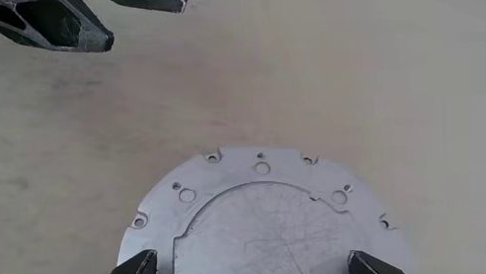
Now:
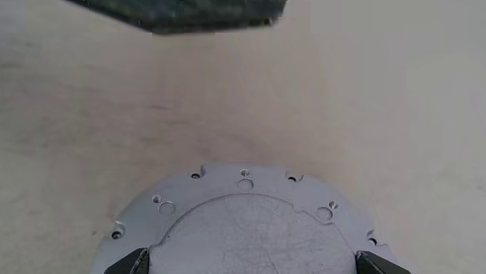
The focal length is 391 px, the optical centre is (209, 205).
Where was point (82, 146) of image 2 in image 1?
[152, 155]
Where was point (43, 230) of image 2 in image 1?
[115, 227]
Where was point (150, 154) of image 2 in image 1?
hidden
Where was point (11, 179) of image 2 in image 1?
[90, 179]
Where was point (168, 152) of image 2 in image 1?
hidden
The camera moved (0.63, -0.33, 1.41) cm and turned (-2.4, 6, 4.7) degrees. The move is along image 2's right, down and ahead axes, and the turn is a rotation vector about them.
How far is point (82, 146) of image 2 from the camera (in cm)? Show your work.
Match in image 1: (152, 155)
Lens distortion: small
Without the rotation = (152, 155) rotated by (2.4, -6, -4.7) degrees = (104, 144)
Shift in x = 104 - 82 = 22 px
Pixels from centre = 104 - 209 = -105 px
Depth = (focal length × move right - pixels from centre × move ahead) / shift = (391 × 0.63 - (-105) × 1.41) / 22 = (246.33 - (-148.05)) / 22 = 394.38 / 22 = 17.9 cm
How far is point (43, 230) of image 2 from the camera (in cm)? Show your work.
Match in image 1: (115, 227)
Lens distortion: small
Without the rotation = (115, 227) rotated by (2.4, -6, -4.7) degrees = (72, 221)
Shift in x = 72 - 43 = 29 px
Pixels from centre = 72 - 209 = -137 px
Depth = (focal length × move right - pixels from centre × move ahead) / shift = (391 × 0.63 - (-137) × 1.41) / 29 = (246.33 - (-193.17)) / 29 = 439.5 / 29 = 15.2 cm
